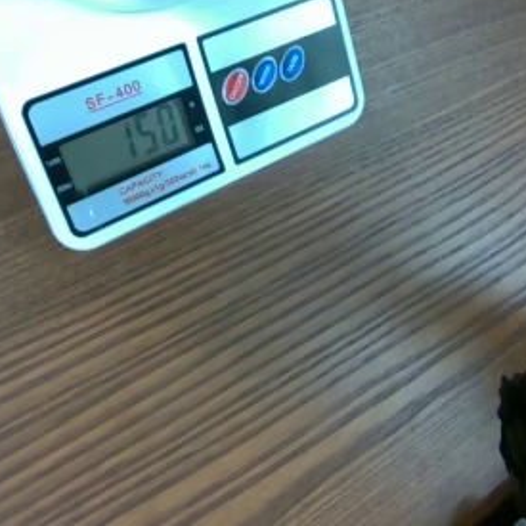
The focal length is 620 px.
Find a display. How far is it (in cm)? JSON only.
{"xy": [115, 152], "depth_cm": 23.9}
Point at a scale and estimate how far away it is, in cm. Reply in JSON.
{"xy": [165, 88], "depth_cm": 24.3}
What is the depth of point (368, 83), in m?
0.307
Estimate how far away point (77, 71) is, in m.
0.227
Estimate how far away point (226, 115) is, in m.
0.258
